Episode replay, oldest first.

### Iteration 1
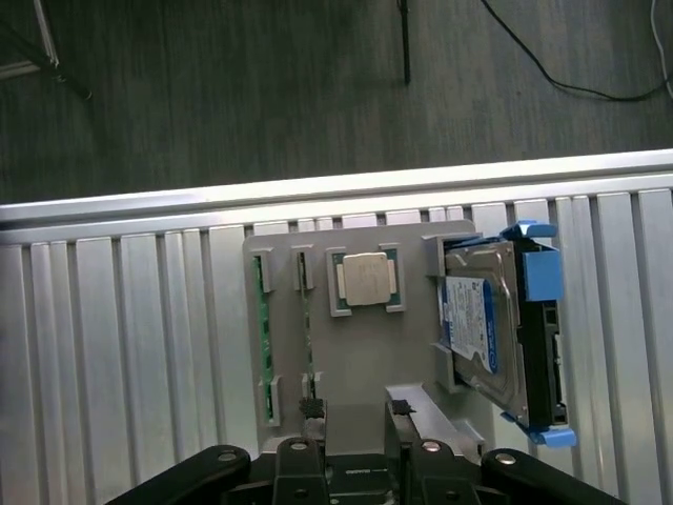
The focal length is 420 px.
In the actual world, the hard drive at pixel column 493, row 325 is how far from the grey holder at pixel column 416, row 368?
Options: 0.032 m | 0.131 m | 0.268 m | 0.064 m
0.131 m
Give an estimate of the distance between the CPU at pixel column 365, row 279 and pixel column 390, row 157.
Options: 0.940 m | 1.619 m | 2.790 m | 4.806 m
0.940 m
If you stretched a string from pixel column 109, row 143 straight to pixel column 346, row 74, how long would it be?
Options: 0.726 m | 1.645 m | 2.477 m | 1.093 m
0.726 m
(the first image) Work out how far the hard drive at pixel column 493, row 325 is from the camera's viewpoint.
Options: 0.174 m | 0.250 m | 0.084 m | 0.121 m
0.250 m
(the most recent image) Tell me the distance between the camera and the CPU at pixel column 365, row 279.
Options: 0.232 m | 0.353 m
0.353 m

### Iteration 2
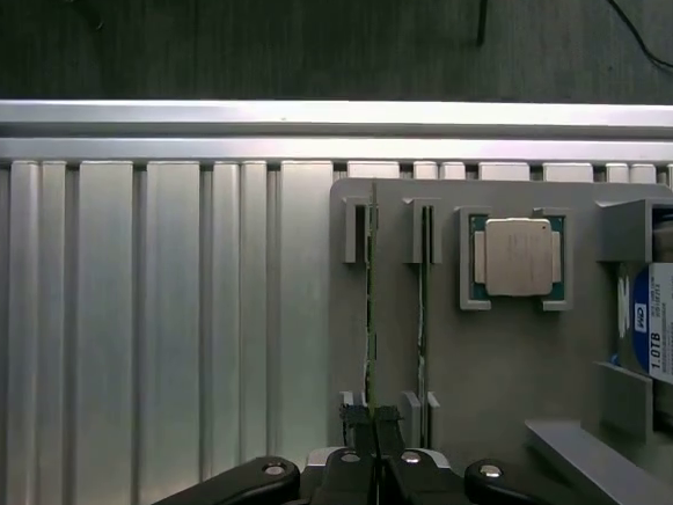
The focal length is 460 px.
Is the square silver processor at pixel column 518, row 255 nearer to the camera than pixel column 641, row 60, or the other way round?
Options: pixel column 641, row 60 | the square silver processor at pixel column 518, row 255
the square silver processor at pixel column 518, row 255
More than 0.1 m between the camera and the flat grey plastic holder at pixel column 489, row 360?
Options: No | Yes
Yes
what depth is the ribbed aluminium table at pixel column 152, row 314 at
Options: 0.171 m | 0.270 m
0.270 m
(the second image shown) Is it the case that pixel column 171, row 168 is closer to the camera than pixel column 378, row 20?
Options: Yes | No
Yes
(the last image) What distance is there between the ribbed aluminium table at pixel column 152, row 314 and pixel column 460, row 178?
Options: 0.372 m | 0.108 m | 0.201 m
0.201 m

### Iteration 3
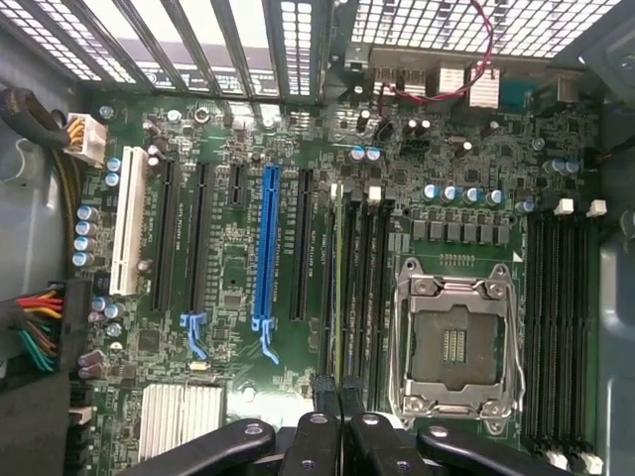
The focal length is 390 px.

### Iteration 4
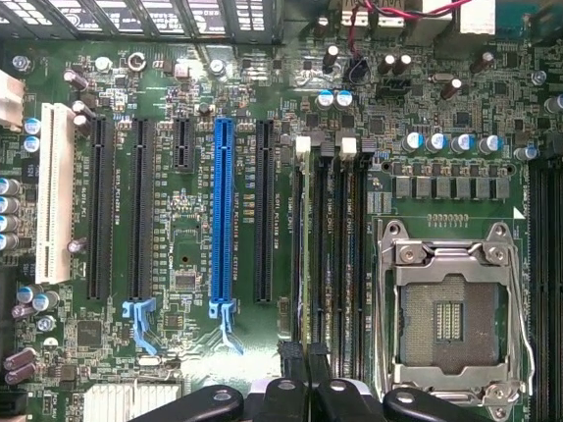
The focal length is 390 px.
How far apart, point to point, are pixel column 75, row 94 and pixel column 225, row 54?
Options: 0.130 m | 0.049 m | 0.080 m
0.080 m
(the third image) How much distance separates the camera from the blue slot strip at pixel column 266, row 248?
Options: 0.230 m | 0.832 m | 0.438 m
0.230 m

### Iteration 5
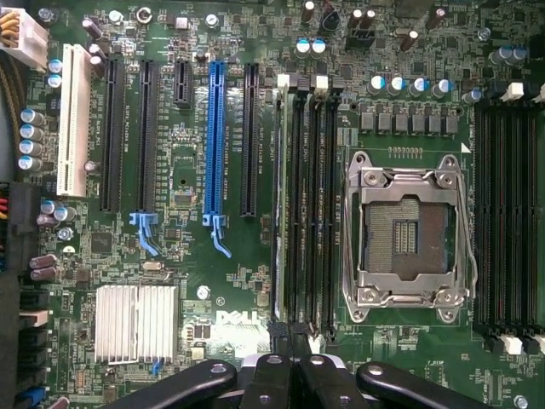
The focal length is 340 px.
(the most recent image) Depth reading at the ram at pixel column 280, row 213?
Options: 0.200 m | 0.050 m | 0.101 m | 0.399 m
0.200 m
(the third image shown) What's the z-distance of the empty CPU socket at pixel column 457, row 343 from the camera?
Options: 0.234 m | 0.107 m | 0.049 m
0.234 m
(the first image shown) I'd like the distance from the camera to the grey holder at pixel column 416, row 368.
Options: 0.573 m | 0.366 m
0.366 m
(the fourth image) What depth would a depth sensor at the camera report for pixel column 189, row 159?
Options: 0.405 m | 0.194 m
0.194 m
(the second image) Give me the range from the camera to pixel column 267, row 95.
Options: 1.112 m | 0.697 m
1.112 m
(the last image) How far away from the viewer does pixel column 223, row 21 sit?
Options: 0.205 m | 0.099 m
0.205 m
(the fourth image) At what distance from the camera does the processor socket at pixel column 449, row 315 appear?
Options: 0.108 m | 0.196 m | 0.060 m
0.196 m
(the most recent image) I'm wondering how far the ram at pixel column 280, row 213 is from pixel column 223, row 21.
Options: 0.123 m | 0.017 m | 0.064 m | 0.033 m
0.123 m
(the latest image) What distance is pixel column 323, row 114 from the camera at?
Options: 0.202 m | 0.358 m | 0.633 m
0.202 m
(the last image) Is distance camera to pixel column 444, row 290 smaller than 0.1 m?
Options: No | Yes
No
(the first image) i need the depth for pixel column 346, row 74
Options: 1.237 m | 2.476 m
1.237 m
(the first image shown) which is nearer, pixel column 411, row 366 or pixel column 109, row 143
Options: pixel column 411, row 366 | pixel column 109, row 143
pixel column 411, row 366
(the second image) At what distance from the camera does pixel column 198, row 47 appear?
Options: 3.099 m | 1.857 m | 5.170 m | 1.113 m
1.113 m
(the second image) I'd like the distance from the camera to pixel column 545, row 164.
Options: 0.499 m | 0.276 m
0.276 m
